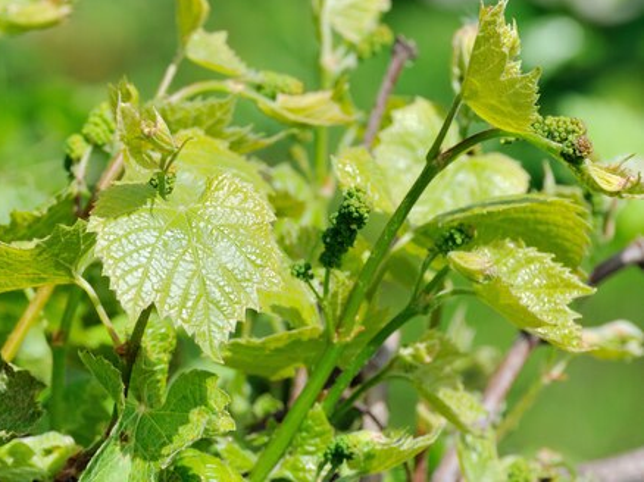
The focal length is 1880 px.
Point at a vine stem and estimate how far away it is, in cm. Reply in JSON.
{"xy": [356, 304], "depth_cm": 57.1}
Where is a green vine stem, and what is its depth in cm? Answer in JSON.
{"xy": [61, 359], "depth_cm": 64.8}
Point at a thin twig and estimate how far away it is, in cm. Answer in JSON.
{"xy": [388, 85], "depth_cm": 72.7}
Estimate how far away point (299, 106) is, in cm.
64.7
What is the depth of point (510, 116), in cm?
54.3
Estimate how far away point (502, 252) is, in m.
0.58
